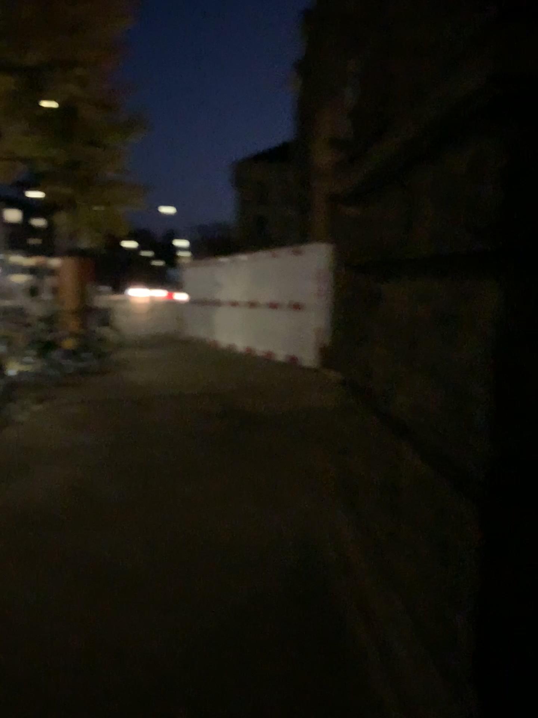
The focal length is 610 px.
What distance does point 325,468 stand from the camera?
4527 millimetres

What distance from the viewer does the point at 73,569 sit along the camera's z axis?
9.48ft

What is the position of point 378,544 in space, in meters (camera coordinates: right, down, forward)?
(0.43, 0.74, 2.33)

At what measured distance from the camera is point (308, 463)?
4727 millimetres

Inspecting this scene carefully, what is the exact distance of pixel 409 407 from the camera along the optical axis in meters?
1.90

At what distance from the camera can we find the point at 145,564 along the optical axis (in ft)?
9.66

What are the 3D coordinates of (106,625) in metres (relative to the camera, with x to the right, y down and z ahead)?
(-0.64, 1.09, 2.40)

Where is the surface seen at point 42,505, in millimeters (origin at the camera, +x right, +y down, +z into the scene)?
(-1409, 958, 3777)

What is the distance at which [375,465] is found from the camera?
7.82ft

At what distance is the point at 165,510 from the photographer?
3.66m

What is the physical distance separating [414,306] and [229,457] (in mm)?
3248

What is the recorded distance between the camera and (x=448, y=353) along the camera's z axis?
1562mm

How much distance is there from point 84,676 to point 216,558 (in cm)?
100

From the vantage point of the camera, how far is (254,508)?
373cm
